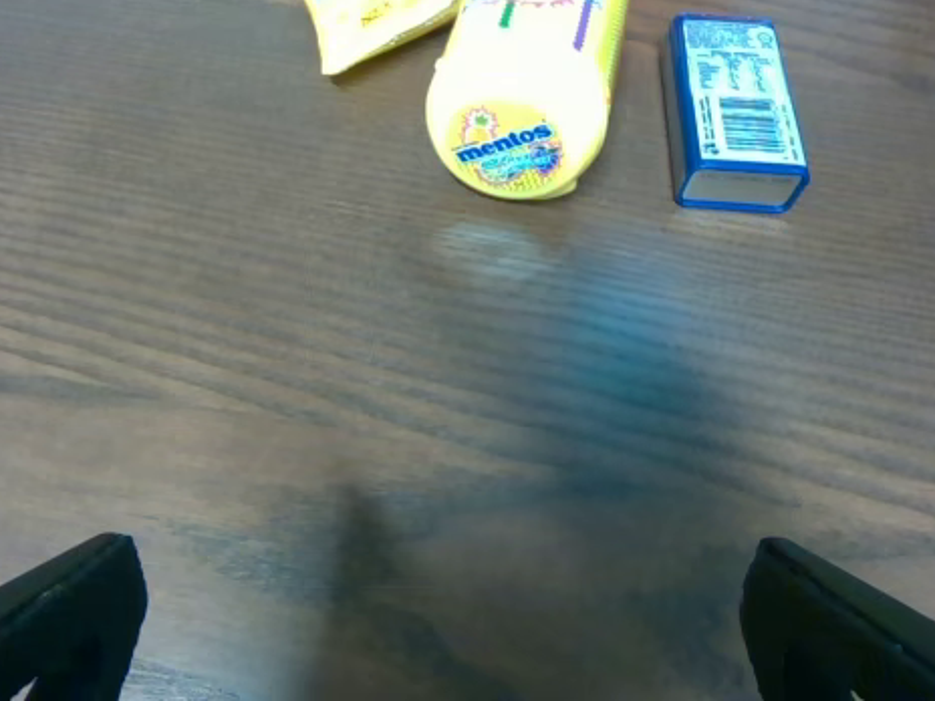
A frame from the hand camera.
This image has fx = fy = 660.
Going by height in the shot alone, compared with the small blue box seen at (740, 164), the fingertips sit lower.
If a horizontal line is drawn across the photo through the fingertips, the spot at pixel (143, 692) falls below it.
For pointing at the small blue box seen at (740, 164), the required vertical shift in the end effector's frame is up.
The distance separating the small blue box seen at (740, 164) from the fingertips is 18 cm.
